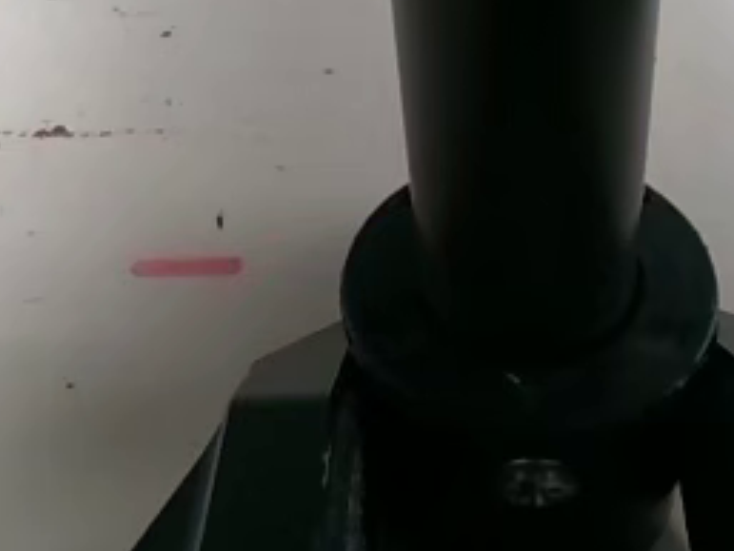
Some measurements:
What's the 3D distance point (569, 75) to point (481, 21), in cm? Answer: 0.6
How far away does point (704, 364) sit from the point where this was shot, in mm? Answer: 77
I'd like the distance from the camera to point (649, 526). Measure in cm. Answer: 9.2
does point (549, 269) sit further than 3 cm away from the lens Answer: Yes
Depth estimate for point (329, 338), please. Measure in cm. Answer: 8.5
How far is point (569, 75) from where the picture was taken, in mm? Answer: 63
